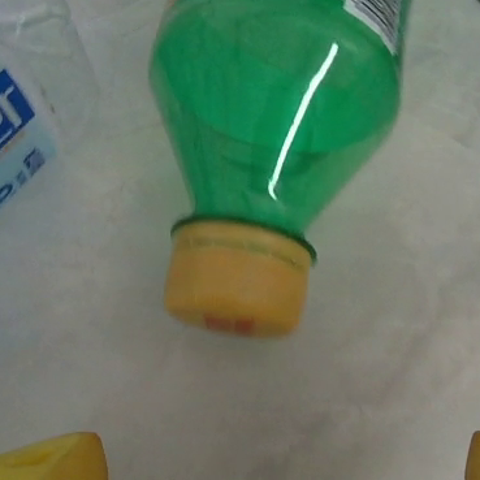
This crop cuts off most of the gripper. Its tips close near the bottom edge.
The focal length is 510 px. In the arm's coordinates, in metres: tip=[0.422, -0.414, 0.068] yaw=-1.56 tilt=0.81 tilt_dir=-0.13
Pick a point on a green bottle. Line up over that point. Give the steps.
Green bottle: pixel (282, 85)
Going straight down, the gripper lands at: (261, 459)
Offset right in the picture ≈ -0.002 m
Offset up in the picture ≈ 0.069 m
Picture right, in the arm's axes = (cos(yaw), sin(yaw)) = (cos(-1.56), sin(-1.56)) = (0.011, -1.000)
Picture up, in the arm's axes = (-sin(yaw), cos(yaw)) = (1.000, 0.011)
Move = offset right × picture right + offset up × picture up = -0.002 × (0.011, -1.000) + 0.069 × (1.000, 0.011) = (0.069, 0.003) m
New position = tip + move = (0.422, -0.414) + (0.069, 0.003) = (0.491, -0.411) m
Length of the move = √(0.069² + 0.003²) = 0.069 m
Already lined up (within 0.02 m)? 0.069 ≥ 0.02, so no
